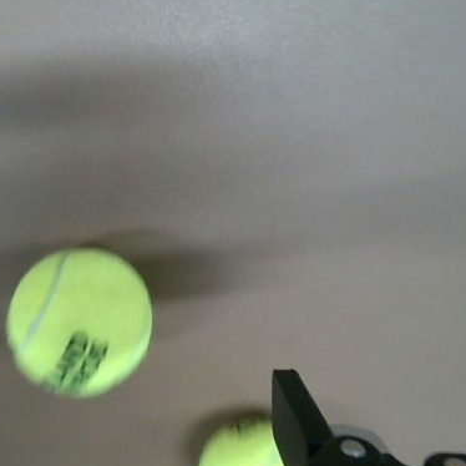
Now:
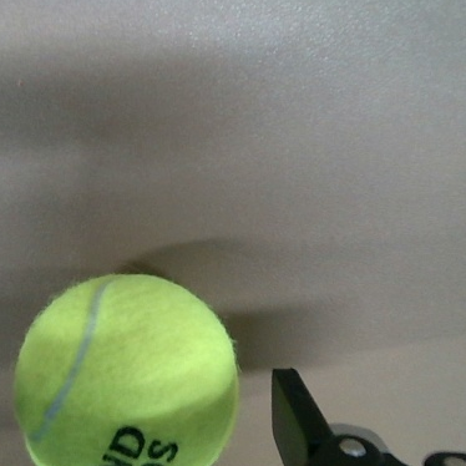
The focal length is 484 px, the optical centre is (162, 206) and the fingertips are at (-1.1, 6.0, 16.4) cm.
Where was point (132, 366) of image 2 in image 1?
[81, 302]
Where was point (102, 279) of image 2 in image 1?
[71, 249]
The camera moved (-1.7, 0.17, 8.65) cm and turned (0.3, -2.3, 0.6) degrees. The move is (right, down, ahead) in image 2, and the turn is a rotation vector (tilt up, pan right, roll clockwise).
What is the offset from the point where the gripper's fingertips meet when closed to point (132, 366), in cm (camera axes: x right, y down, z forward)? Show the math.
Same point in image 1: (81, 302)
Lens distortion: small
With the camera's turn undone = (81, 302) rotated by (-0.3, 2.3, -0.6) degrees = (102, 305)
Disparity in y = 305 - 366 = -61 px
Pixels from centre = 305 - 206 = 99 px
Depth = (focal length * move down - pixels from centre * move ahead) / disparity = (484 * 0.17 - 99 * 8.65) / (-61) = (82.28 - 856.35) / (-61) = -774.07 / (-61) = 12.7 cm
Right of the camera = (x - centre x) * depth / focal length = (132 - 162) * 12.7 / 484 = -0.8 cm
Down from the camera = (y - centre y) * depth / focal length = (366 - 206) * 12.7 / 484 = 4.2 cm
Offset = (right, down, depth) - fingertips = (-0.8, 4.2, 12.7) - (-1.1, 6.0, 16.4) = (0.3, -1.8, -3.7) cm
Would the fingertips close on that exact spot? no
